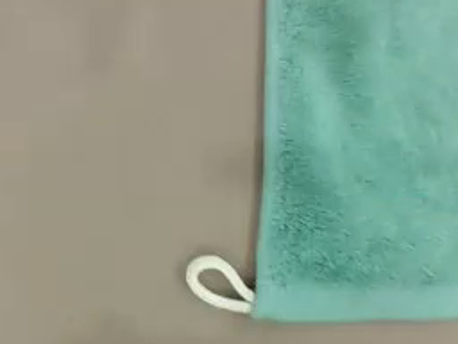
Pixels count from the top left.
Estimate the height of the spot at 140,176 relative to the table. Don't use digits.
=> Zero centimetres.
